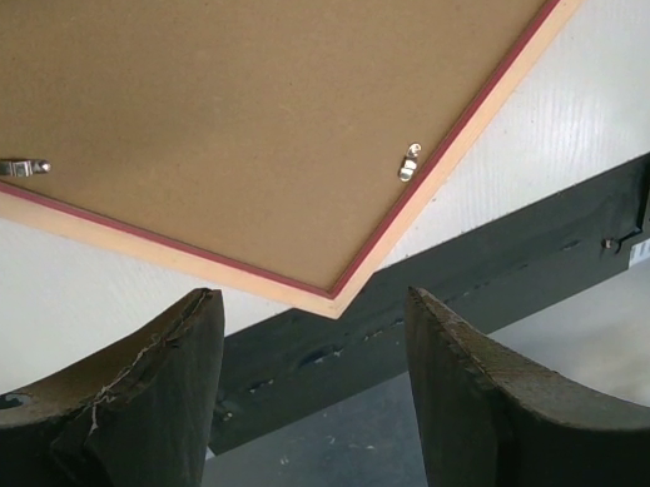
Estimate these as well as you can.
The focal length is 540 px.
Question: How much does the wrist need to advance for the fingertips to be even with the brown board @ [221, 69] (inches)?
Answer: 6.0 in

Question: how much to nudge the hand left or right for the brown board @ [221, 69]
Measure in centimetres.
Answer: left 4.3 cm

